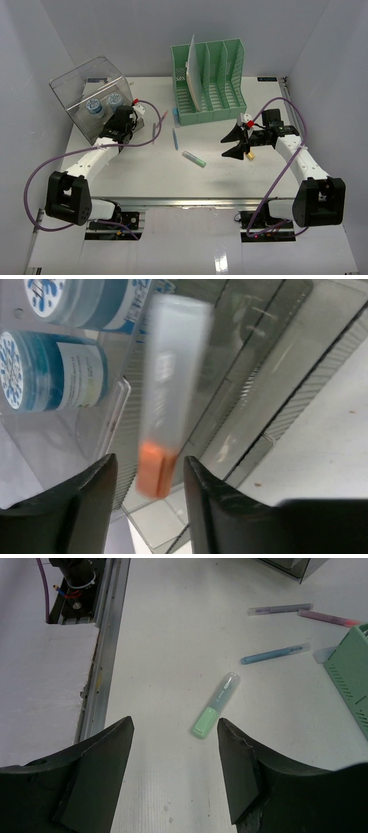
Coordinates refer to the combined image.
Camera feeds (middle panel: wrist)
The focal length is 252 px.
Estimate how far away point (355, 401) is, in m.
0.188
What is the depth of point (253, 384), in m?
0.241
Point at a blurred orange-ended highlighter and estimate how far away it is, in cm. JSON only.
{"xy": [166, 386], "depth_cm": 11.4}
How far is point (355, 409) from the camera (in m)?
0.188
